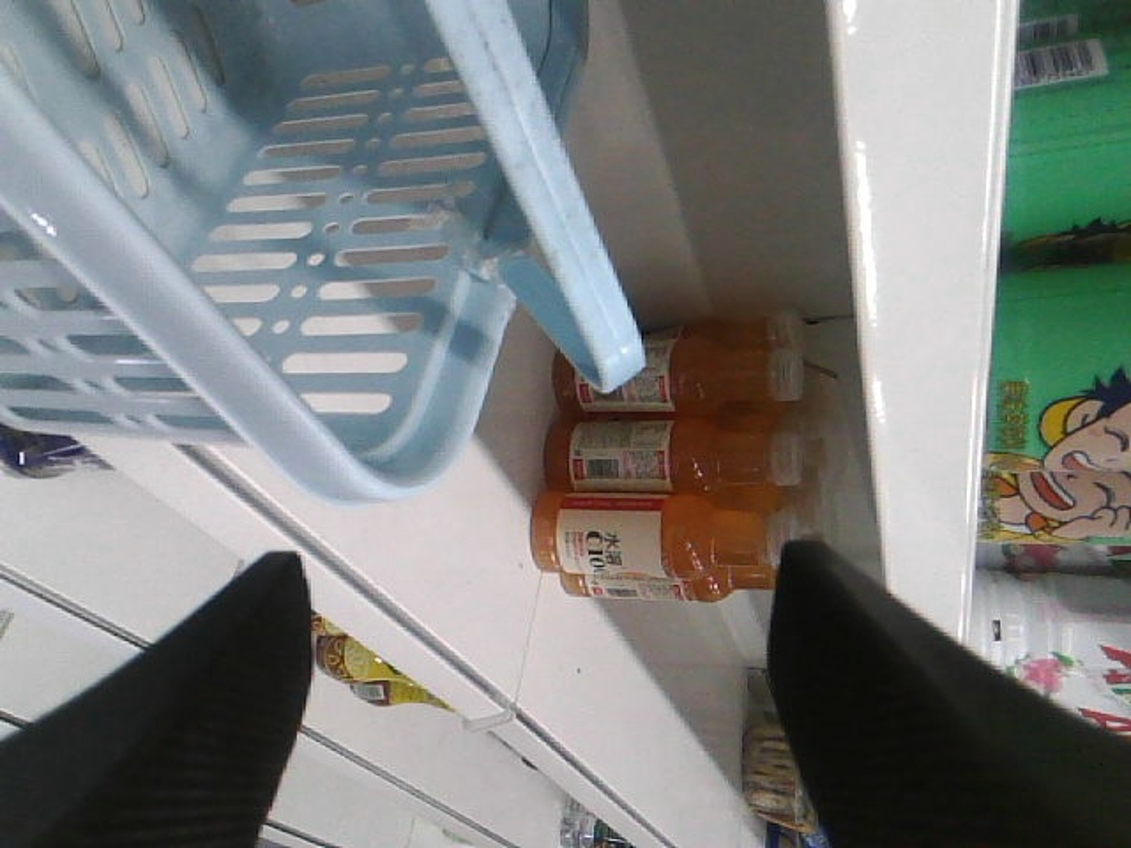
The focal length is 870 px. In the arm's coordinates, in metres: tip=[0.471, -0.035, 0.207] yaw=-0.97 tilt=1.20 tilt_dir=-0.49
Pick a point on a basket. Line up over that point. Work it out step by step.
Basket: pixel (265, 265)
Going straight down, the gripper lands: left of the image
Offset right in the image ≈ 0.150 m
Offset up in the image ≈ 0.088 m
Image right, in the arm's axes = (cos(yaw), sin(yaw)) = (cos(-0.97), sin(-0.97)) = (0.565, -0.825)
Image up, in the arm's axes = (-sin(yaw), cos(yaw)) = (0.825, 0.565)
Move = offset right · image right + offset up · image up = 0.150 · (0.565, -0.825) + 0.088 · (0.825, 0.565) = (0.157, -0.074) m
New position = tip + move = (0.471, -0.035) + (0.157, -0.074) = (0.628, -0.109) m
Length of the move = √(0.157² + (-0.074)²) = 0.174 m
Lined up to begin with (within 0.02 m)? 0.174 ≥ 0.02, so no
